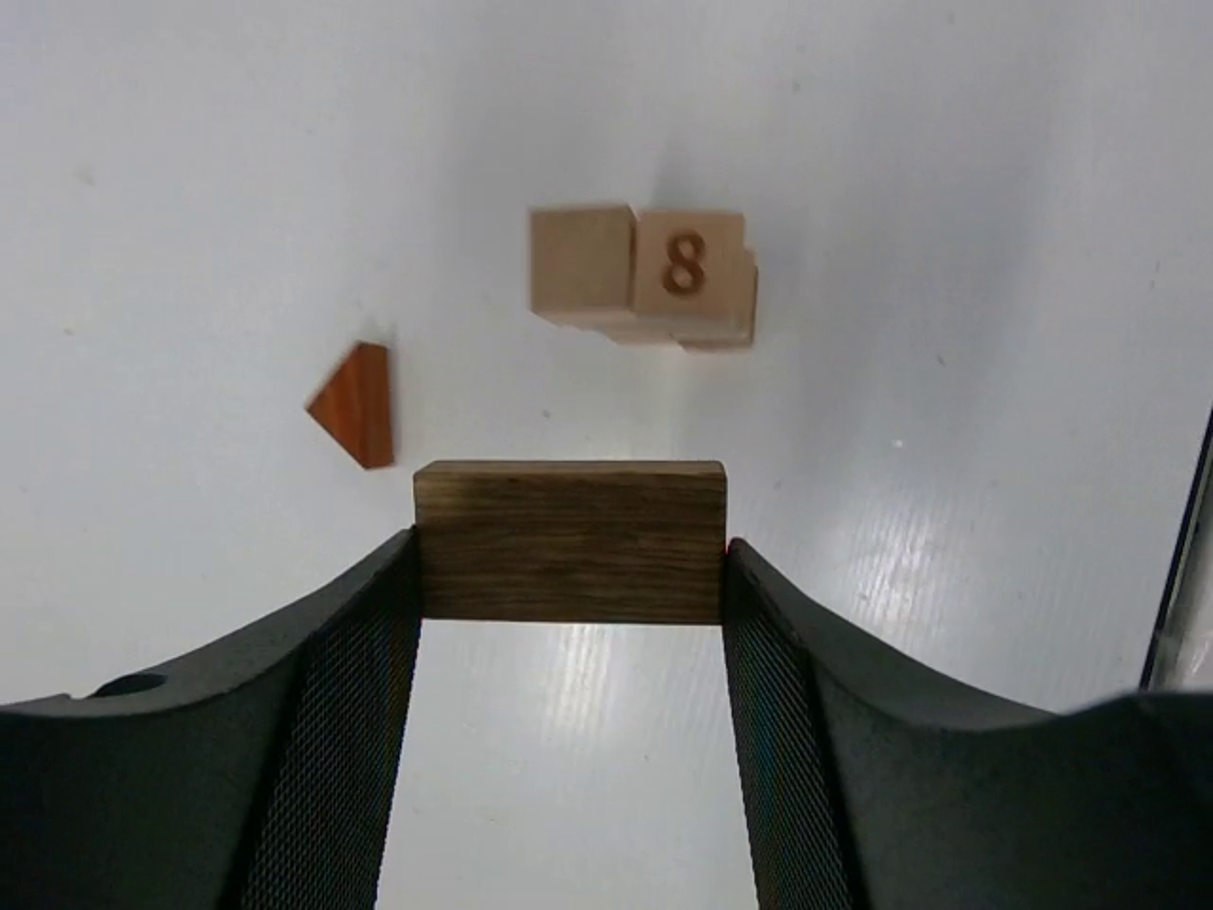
Q: Which direction, as seen by the camera, would carry the dark brown brick at (569,541) away from the small reddish-brown triangular block at (357,402) rather than toward it: left or right?
A: right
Q: From the camera's view, which side of the small reddish-brown triangular block at (357,402) should you push, left or right, to slide it toward the wood block tower?
A: left
Q: If you index the photo as a matrix with rows counted from the top, does the dark brown brick at (569,541) sit in an earlier row than the wood block tower?
A: no
Q: A horizontal line sweeps up the photo from the bottom edge. Which of the dark brown brick at (569,541) or the wood block tower does it touch first?
A: the dark brown brick
